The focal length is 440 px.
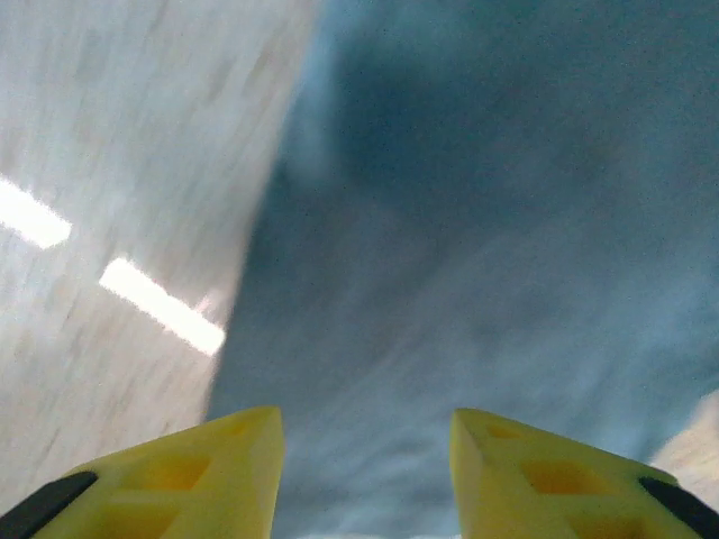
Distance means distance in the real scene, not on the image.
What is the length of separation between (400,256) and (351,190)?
0.027 meters

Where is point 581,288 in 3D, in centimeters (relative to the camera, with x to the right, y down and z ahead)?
(8.1, 0.7, 15.9)

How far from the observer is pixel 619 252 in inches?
6.15

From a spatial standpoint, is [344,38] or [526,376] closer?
[344,38]

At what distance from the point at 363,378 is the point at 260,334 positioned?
0.040 metres

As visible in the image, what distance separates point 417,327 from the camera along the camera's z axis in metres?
0.147

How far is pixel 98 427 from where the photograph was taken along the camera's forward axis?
0.433ft

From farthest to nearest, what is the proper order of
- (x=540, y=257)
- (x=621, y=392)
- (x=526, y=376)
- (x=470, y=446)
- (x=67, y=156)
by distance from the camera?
1. (x=621, y=392)
2. (x=526, y=376)
3. (x=540, y=257)
4. (x=67, y=156)
5. (x=470, y=446)

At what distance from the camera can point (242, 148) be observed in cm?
11.0

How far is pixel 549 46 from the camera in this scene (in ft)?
0.387

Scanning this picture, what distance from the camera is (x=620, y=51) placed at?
125mm

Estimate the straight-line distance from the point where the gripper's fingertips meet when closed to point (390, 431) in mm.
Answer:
77

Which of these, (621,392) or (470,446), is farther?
(621,392)

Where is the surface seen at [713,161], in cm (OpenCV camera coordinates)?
(12.3, -3.7, 15.0)

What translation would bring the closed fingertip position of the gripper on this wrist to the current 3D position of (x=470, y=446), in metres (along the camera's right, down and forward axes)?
(0.018, -0.003, -0.016)

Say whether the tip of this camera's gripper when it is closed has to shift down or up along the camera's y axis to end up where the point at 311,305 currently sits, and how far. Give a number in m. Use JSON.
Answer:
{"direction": "up", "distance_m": 0.023}

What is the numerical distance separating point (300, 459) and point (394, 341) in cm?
5.7

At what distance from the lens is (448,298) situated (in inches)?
5.71

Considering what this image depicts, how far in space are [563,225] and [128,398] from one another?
0.486ft

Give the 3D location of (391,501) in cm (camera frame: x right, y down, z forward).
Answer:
(1.3, 9.7, 18.2)

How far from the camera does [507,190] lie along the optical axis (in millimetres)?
133

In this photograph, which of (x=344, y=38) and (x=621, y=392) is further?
(x=621, y=392)

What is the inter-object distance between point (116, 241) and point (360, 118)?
0.231ft

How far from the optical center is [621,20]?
121 mm

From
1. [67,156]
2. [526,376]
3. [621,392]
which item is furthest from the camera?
[621,392]

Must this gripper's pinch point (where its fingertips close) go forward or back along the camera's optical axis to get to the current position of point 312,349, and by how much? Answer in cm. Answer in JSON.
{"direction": "forward", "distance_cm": 4.7}

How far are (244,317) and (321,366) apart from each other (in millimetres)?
32
